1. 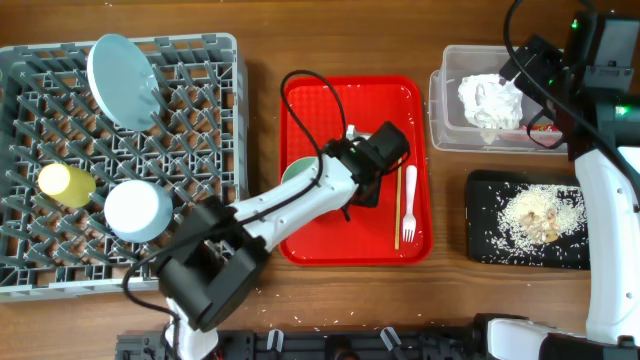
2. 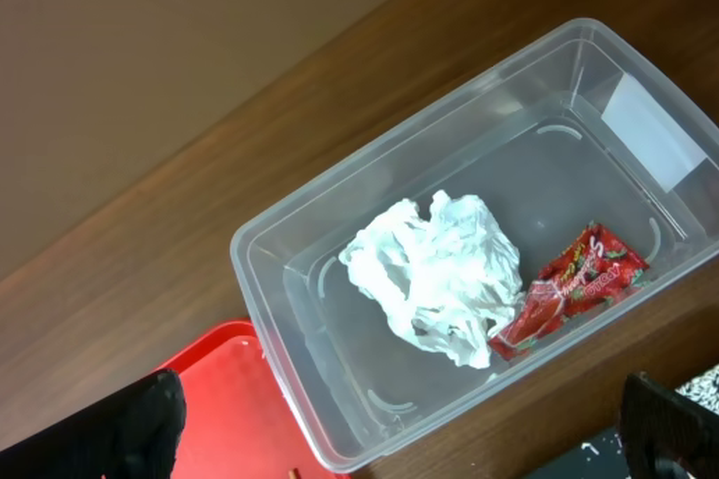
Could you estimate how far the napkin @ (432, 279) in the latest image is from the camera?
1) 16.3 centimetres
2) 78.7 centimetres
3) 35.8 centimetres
3
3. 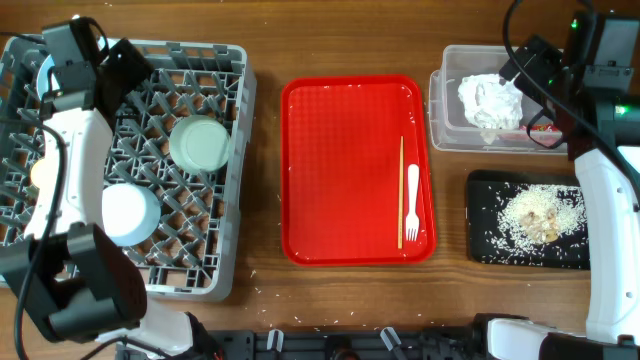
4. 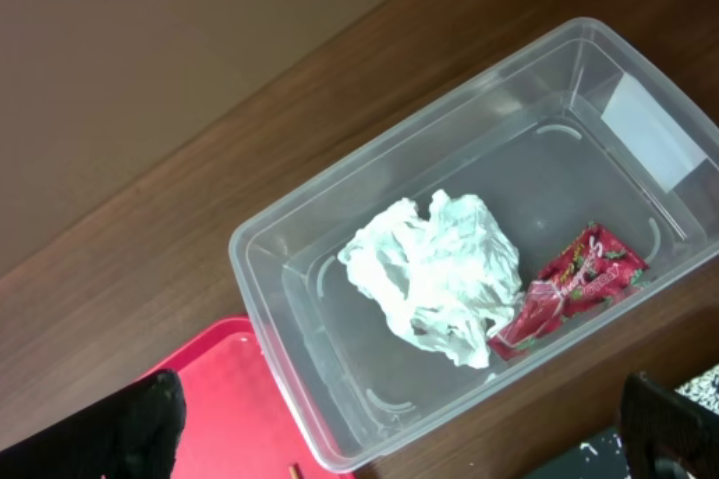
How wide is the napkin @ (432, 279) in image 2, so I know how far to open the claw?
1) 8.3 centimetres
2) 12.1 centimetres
2
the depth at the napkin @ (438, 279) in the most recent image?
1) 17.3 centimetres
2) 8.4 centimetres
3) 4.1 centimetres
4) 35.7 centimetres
4
